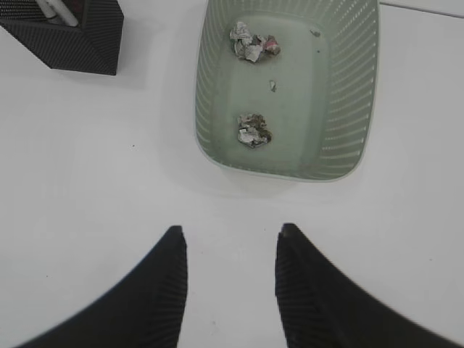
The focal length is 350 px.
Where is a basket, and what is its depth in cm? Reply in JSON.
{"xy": [317, 112], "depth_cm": 40.0}
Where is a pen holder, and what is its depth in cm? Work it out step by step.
Pixel: (85, 47)
Opposite edges: (15, 37), (120, 37)
Size in the image = 120 - 15 = 105 px
True size: about 10.3 cm
Depth = focal length * true size / size in the image = 350 * 10.3 / 105 = 34.3 cm
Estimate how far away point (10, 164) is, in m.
0.374
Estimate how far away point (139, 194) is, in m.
0.378
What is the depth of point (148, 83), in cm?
39.5
